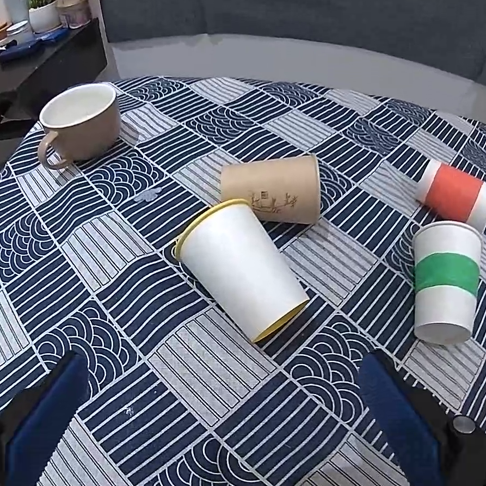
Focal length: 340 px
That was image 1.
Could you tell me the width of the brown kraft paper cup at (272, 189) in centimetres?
roughly 5.5 centimeters
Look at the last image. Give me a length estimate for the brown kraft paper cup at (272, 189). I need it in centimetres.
roughly 8.6 centimeters
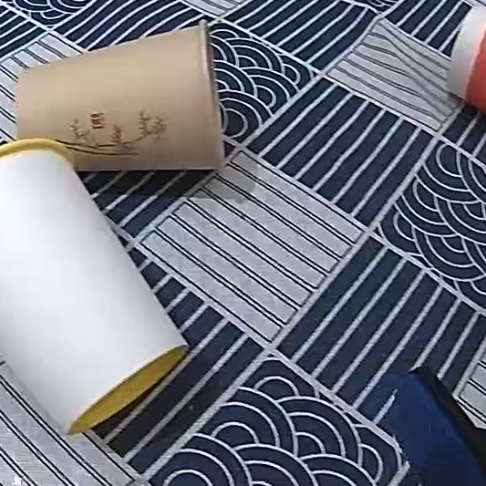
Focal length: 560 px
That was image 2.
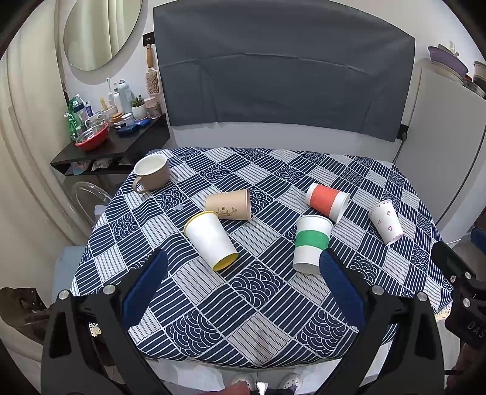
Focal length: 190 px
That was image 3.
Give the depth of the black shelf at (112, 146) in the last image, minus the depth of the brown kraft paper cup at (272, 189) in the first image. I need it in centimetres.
29.8 centimeters
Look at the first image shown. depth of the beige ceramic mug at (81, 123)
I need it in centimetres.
roughly 32.1 centimeters
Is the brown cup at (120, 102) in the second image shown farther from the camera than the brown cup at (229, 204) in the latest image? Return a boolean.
false
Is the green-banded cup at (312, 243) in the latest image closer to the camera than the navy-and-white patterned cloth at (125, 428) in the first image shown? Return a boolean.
false
